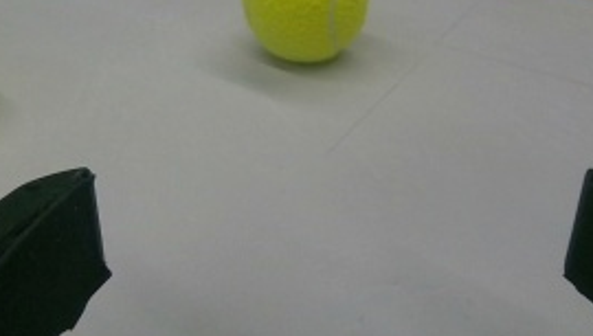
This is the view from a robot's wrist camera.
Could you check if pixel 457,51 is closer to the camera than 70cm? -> Yes
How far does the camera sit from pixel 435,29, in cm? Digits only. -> 31.1
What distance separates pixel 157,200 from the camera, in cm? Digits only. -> 18.1
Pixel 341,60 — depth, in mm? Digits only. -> 275
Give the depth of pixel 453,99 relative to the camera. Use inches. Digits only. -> 9.7
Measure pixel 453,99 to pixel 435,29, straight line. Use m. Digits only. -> 0.086
